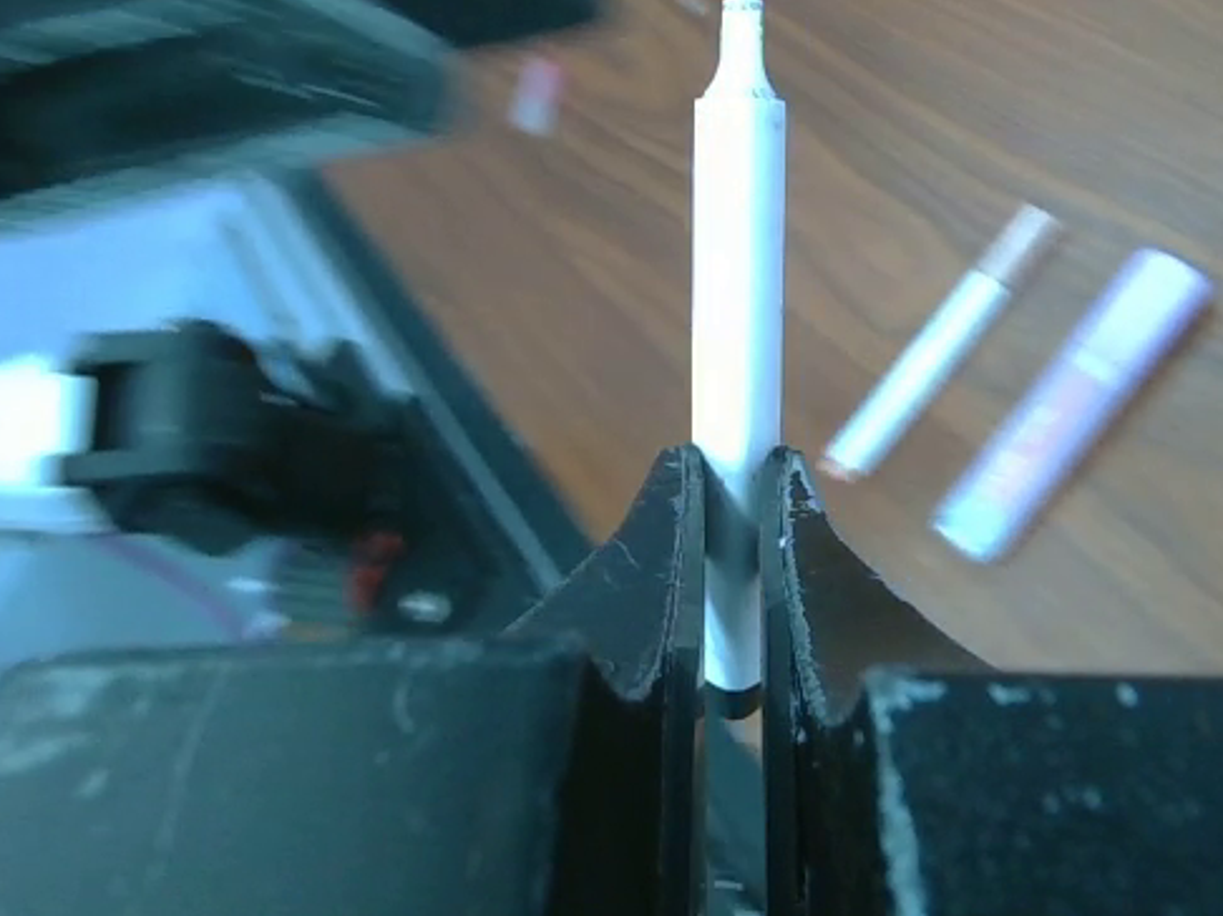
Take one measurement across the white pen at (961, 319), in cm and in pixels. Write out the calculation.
Real span ~ 12.5 cm
Edge pixels: (837, 477), (1046, 212)
Span in the image = sqrt((1046 - 837)**2 + (477 - 212)**2) = 337 px
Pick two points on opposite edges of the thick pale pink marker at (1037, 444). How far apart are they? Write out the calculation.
Real span ~ 11.8 cm
Edge pixels: (956, 547), (1184, 262)
Span in the image = sqrt((1184 - 956)**2 + (547 - 262)**2) = 365 px
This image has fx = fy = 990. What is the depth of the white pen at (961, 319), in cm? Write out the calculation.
Distance = focal length * real span / span in the image = 990 * 12.5 / 337 = 36.7 cm
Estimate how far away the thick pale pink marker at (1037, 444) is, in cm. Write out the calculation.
Distance = focal length * real span / span in the image = 990 * 11.8 / 365 = 32.0 cm
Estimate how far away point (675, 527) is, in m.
0.11
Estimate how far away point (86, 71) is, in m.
0.15
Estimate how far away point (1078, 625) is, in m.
0.32
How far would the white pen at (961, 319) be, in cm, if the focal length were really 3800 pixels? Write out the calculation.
Distance = focal length * real span / span in the image = 3800 * 12.5 / 337 = 140.9 cm
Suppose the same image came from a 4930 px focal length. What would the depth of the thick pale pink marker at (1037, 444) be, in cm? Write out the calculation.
Distance = focal length * real span / span in the image = 4930 * 11.8 / 365 = 159.4 cm
